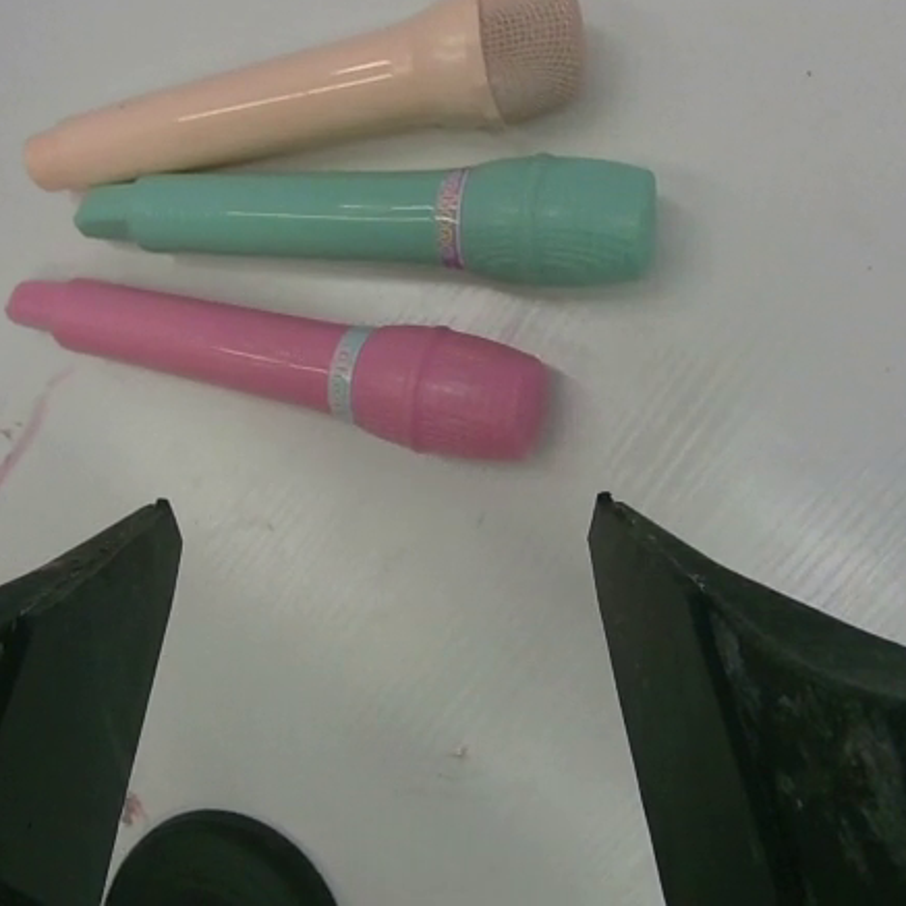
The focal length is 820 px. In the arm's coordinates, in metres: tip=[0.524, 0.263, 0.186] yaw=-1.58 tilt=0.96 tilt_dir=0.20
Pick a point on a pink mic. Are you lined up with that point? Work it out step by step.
Pink mic: pixel (496, 54)
Where the gripper would land if lowered straight down: (522, 489)
Offset right in the picture ≈ 0.002 m
Offset up in the picture ≈ 0.142 m
Picture right, in the arm's axes = (cos(yaw), sin(yaw)) = (cos(-1.58), sin(-1.58)) = (-0.009, -1.000)
Picture up, in the arm's axes = (-sin(yaw), cos(yaw)) = (1.000, -0.009)
Move = offset right × picture right + offset up × picture up = 0.002 × (-0.009, -1.000) + 0.142 × (1.000, -0.009) = (0.142, -0.003) m
Goal = tip + move = (0.524, 0.263) + (0.142, -0.003) = (0.666, 0.260) m
Length of the move = √(0.142² + (-0.003)²) = 0.142 m
Lined up (within 0.02 m)? 0.142 ≥ 0.02, so no
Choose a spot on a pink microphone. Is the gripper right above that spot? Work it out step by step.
Pink microphone: pixel (432, 388)
Where the gripper would land if lowered straight down: (522, 489)
Offset right in the picture ≈ -0.023 m
Offset up in the picture ≈ 0.035 m
Picture right, in the arm's axes = (cos(yaw), sin(yaw)) = (cos(-1.58), sin(-1.58)) = (-0.009, -1.000)
Picture up, in the arm's axes = (-sin(yaw), cos(yaw)) = (1.000, -0.009)
Move = offset right × picture right + offset up × picture up = -0.023 × (-0.009, -1.000) + 0.035 × (1.000, -0.009) = (0.035, 0.023) m
Goal = tip + move = (0.524, 0.263) + (0.035, 0.023) = (0.559, 0.286) m
Length of the move = √(0.035² + 0.023²) = 0.042 m
Lined up (within 0.02 m)? 0.042 ≥ 0.02, so no
